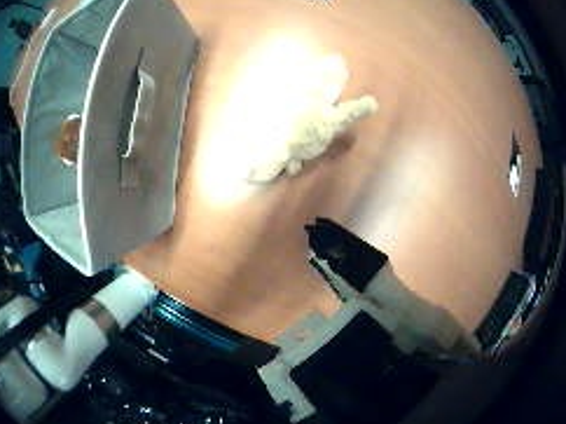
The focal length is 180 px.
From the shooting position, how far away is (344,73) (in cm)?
15.0

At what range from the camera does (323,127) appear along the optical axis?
163 mm

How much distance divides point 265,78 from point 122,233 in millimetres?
279

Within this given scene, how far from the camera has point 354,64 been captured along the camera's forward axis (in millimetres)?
208

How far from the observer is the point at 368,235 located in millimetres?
273

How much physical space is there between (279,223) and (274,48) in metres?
0.270

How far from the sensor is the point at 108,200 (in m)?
0.115

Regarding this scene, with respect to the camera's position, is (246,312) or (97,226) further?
(246,312)

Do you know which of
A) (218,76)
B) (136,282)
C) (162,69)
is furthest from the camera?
(136,282)

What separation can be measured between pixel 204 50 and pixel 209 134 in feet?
0.495

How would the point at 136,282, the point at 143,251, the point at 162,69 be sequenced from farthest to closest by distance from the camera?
1. the point at 136,282
2. the point at 143,251
3. the point at 162,69

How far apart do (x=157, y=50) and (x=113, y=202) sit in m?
0.180

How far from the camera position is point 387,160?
24.6cm

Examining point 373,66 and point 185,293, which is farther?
point 185,293

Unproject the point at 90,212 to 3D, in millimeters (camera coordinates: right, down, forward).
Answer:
(-164, 6, 93)

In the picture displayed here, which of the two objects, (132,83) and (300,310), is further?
(300,310)

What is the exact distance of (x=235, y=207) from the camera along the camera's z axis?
25.5 centimetres

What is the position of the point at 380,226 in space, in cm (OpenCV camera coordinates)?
(15.6, 2.5, 27.1)

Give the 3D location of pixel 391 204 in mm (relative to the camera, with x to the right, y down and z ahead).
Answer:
(174, -7, 263)

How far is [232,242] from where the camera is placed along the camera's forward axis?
0.883 feet

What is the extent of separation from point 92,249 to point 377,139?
1.227 ft

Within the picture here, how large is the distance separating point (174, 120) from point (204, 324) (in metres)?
0.455

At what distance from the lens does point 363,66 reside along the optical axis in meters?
0.209
